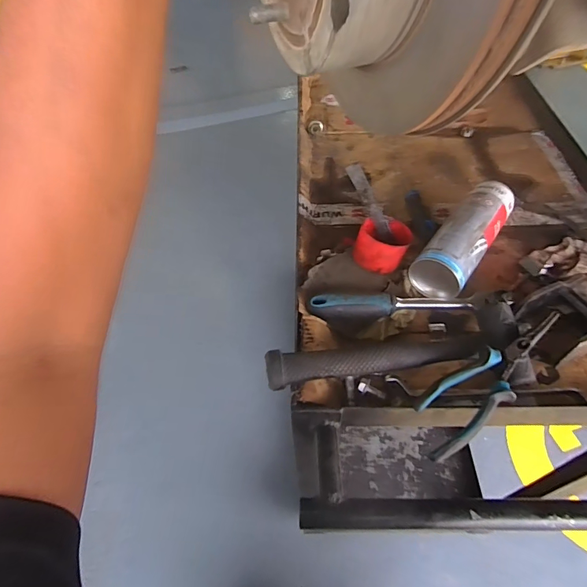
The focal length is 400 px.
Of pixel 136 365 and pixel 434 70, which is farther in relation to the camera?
pixel 136 365

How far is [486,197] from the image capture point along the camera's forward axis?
54.1cm

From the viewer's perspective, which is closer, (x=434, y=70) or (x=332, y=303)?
(x=434, y=70)

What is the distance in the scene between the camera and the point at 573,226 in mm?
590

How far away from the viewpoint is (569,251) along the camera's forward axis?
21.46 inches

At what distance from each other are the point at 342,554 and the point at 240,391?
24.98 inches

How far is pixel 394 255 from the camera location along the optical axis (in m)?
0.504

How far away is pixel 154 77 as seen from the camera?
0.638 ft

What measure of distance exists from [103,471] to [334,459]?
103.2 cm

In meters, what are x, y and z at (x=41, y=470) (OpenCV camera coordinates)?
(-0.116, 0.081, 0.185)

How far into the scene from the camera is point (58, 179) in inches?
6.86

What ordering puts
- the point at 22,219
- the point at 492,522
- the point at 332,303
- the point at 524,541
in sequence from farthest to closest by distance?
the point at 524,541 → the point at 332,303 → the point at 492,522 → the point at 22,219

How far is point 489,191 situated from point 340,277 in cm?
24.3

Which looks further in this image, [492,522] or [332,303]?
[332,303]

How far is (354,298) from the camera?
0.472 metres

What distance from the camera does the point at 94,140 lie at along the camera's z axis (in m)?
0.175

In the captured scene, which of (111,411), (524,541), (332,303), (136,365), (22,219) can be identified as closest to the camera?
(22,219)

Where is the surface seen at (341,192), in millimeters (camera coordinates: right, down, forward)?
(78, -163, 649)

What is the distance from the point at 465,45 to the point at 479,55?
1.1cm

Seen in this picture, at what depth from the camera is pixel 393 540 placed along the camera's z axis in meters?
1.026

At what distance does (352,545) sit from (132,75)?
45.36 inches

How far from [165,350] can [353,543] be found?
2.877 ft

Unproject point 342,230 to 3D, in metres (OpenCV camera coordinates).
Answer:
(0.072, -0.091, 0.582)
